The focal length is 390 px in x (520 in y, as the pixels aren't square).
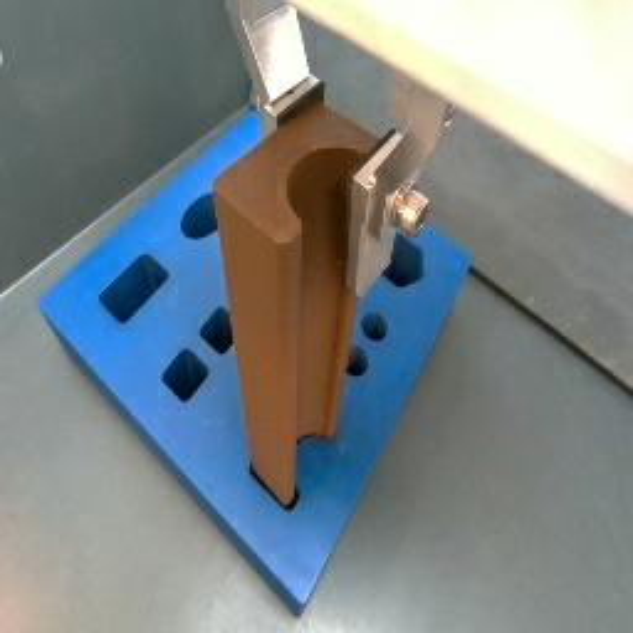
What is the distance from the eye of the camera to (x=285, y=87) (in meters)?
0.129

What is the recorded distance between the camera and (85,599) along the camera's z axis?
0.227 m

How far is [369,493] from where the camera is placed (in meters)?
0.270

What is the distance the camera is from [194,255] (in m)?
0.287

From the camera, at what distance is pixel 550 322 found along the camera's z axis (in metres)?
0.346

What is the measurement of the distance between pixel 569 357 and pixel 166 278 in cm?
34.2

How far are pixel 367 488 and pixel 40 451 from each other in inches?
8.94

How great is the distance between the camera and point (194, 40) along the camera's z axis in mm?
385

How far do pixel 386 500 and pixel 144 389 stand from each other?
0.560ft

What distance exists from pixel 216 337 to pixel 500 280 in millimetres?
262

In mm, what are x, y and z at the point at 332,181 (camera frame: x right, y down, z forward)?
(8, -34, 130)

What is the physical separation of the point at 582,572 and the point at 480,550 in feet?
0.224

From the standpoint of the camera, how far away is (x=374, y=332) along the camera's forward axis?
290 mm

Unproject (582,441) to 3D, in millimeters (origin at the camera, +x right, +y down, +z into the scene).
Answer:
(215, 74, 301)

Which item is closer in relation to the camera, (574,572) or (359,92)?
(574,572)

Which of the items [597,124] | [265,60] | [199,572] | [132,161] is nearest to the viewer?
[597,124]

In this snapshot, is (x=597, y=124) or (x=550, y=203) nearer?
(x=597, y=124)

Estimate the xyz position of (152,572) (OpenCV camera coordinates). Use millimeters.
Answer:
(-97, 119, 237)

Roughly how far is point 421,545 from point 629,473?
0.572 feet

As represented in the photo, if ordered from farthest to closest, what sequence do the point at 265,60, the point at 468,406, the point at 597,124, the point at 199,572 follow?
the point at 468,406, the point at 199,572, the point at 265,60, the point at 597,124

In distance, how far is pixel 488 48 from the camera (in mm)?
66

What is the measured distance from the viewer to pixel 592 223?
32.1 cm

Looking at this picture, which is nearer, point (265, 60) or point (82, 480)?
point (265, 60)
